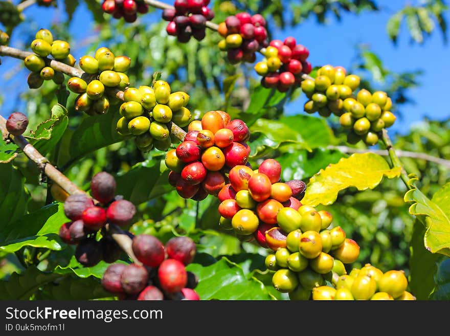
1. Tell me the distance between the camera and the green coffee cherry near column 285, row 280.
35.3 centimeters
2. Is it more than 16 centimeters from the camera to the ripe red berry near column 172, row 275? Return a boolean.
true
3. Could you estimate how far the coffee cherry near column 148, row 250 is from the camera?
29.9 centimeters
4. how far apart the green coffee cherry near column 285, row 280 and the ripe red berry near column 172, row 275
8.0 centimeters
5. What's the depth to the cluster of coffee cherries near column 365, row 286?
32.7 centimeters
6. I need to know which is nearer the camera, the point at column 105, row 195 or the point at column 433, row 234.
the point at column 105, row 195
